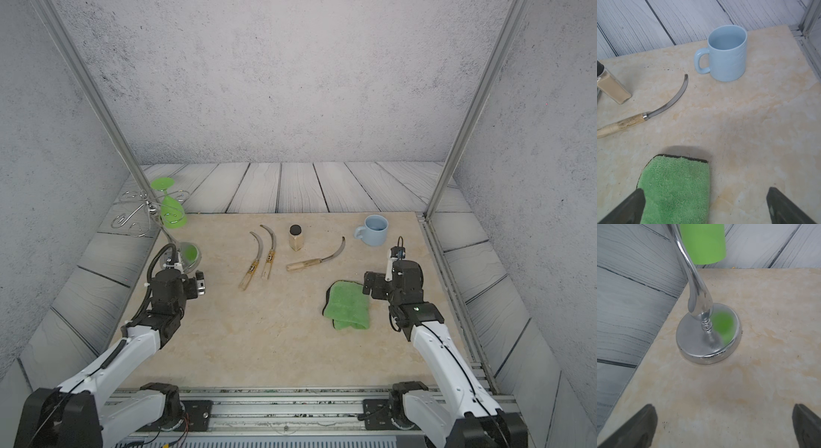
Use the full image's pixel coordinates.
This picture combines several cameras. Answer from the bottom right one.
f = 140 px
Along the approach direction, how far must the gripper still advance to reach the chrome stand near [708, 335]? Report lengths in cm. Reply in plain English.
Projected onto the approach axis, the distance from the fingertips to the chrome stand near [708, 335] comes to 18.8 centimetres.
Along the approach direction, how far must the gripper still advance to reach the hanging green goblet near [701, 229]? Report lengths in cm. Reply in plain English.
Projected onto the approach axis, the distance from the fingertips to the hanging green goblet near [701, 229] comes to 19.3 centimetres.
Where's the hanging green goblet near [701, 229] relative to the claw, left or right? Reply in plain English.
The side of the gripper that the hanging green goblet near [701, 229] is on is the left.
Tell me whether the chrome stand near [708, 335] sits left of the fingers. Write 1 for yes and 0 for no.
1
